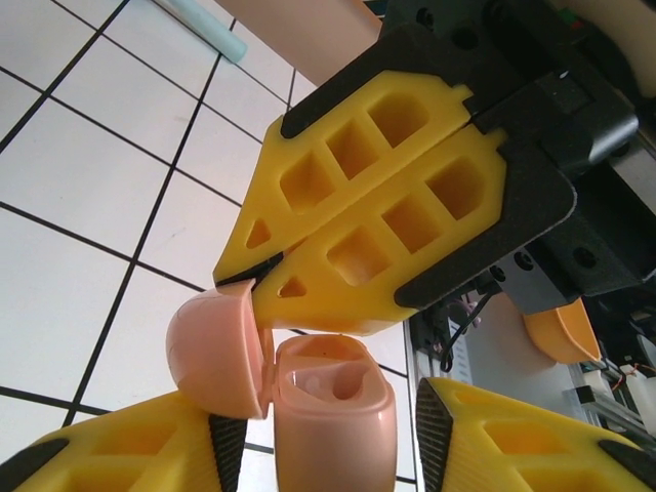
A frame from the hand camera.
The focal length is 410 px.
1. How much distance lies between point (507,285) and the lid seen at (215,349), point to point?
10.7 cm or so.
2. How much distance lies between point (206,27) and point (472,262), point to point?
46.6 cm or so.
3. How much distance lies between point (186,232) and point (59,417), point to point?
15.4 cm or so.
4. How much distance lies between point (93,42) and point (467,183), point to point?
38.5 cm or so.
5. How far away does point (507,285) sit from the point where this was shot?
13.5 cm from the camera.
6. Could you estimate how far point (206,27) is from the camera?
Close to 44.0 cm.
